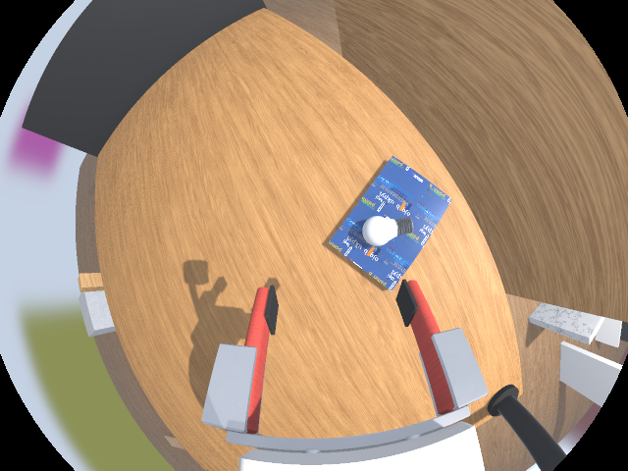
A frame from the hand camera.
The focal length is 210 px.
The book @ column 392, row 202 appears at a camera distance of 0.327 m.
The picture puts the bulb @ column 385, row 229 at a depth of 0.284 m.
Along the camera's viewing axis, the spot at pixel column 340, row 295 is 0.348 m out.
Looking through the camera, the spot at pixel column 302, row 104 is about 0.398 m away.
Seen from the camera, the spot at pixel column 454, row 248 lies at a depth of 0.314 m.
The book @ column 392, row 202 lies at a distance from the bulb @ column 385, row 229 of about 0.069 m.
